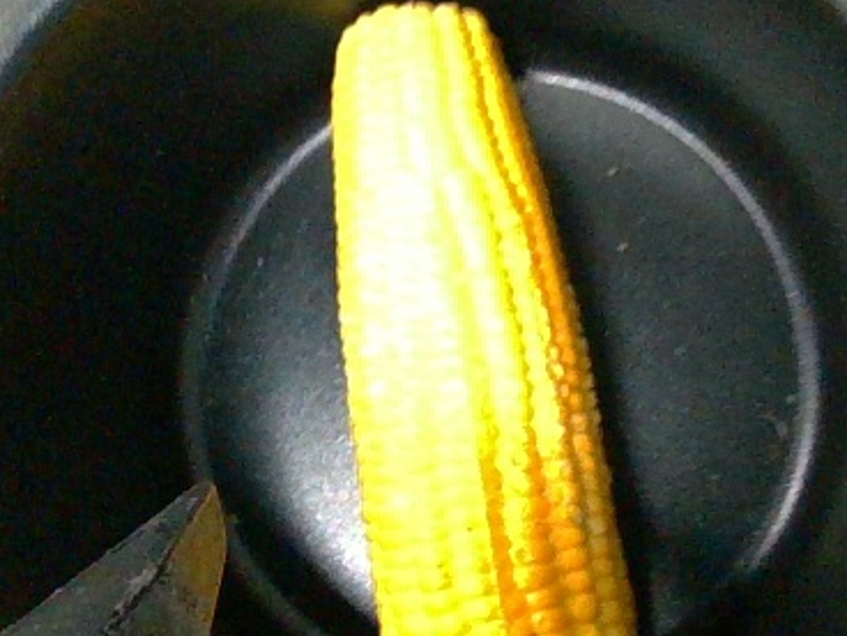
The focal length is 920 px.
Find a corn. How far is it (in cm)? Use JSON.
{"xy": [507, 618], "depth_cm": 16.6}
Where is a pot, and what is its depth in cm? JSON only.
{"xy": [113, 337], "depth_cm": 20.2}
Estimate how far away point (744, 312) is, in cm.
20.5
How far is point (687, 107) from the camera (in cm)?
20.6
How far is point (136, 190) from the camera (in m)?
0.197
